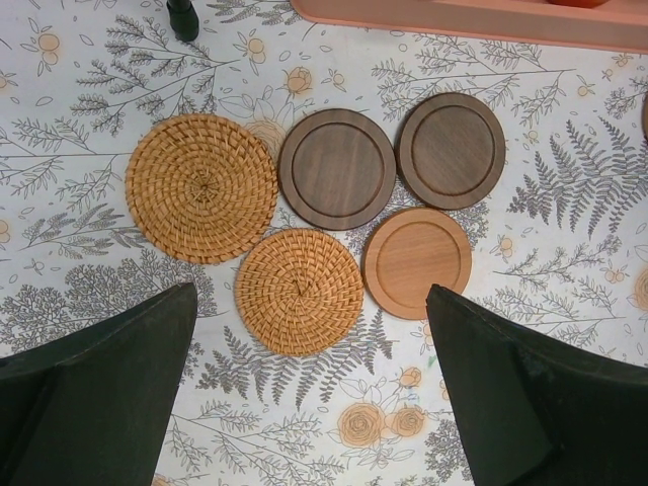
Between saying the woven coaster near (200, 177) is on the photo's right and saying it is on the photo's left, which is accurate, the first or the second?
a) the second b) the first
a

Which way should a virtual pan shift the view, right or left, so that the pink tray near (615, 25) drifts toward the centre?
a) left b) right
b

